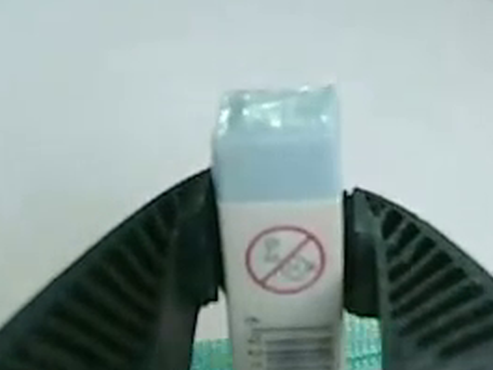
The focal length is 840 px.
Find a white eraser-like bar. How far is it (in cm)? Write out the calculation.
Position in the image: (276, 145)
Opposite edges: (228, 299), (341, 294)
Apparent size = sqrt((341 - 228)^2 + (299 - 294)^2) = 113 px
True size: about 1.8 cm
Distance = focal length * true size / apparent size = 840 * 1.8 / 113 = 13.4 cm
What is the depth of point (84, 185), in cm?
42.8
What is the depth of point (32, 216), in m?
0.413
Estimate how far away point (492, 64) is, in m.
0.506
